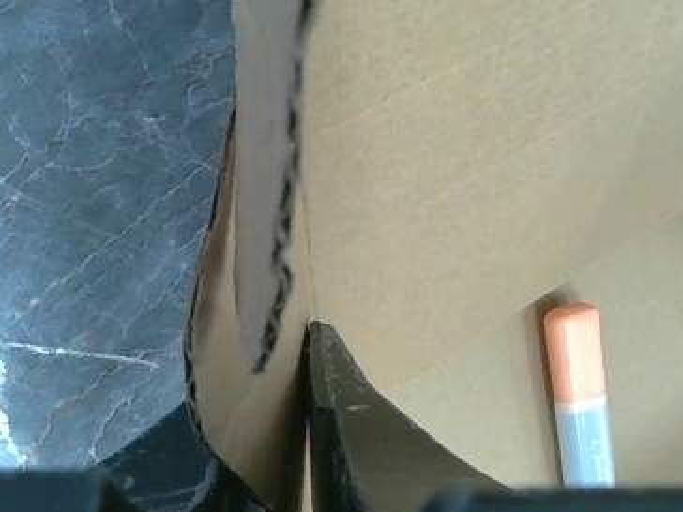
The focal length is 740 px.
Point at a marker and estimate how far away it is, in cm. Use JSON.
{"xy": [571, 325], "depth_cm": 30.4}
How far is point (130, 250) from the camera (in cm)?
27.3
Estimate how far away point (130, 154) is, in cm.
27.0
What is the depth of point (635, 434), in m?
0.339
